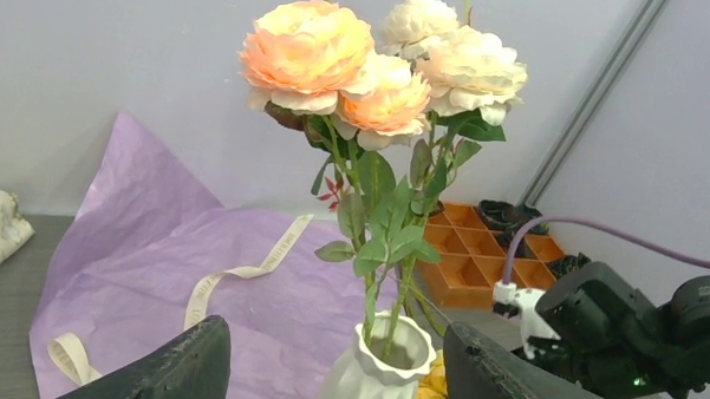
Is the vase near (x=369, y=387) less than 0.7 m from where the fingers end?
yes

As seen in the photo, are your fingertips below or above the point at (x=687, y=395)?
above

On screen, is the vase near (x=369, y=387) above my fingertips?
no

